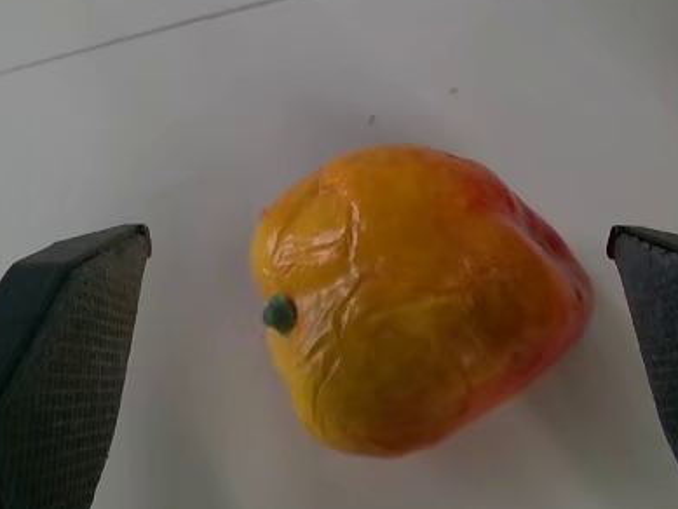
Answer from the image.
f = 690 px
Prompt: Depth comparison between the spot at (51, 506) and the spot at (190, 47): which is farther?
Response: spot at (190, 47)

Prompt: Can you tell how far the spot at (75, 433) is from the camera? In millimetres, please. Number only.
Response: 75

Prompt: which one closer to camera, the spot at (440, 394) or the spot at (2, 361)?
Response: spot at (2, 361)

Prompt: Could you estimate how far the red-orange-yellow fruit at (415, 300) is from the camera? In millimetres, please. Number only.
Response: 115

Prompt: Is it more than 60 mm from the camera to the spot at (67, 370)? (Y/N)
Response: Y

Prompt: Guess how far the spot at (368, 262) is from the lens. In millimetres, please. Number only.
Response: 118

